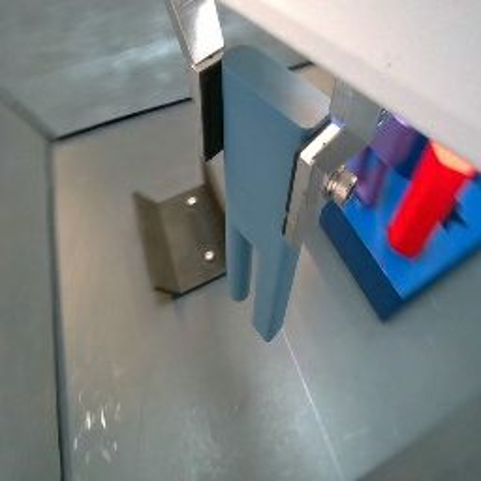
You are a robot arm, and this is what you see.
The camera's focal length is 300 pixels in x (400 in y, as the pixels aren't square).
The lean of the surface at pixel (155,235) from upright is 39°.
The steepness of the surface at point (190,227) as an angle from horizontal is 0°.
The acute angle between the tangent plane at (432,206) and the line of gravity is 1°.
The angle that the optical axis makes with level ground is 54°.
